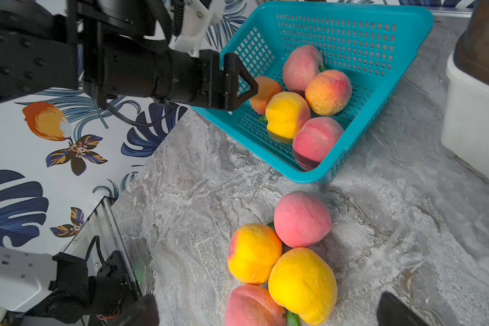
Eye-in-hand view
the on-screen vertical direction for getting the pink peach at (254, 315) to the orange-yellow peach at (329, 88) is up
Along the image's vertical axis, the basket at (367, 38) is displaced from the pink peach at (254, 315) in this direction: up.
In this photo, the way the pink peach at (254, 315) must go, left or right, to reach the orange-yellow peach at (329, 88) is right.
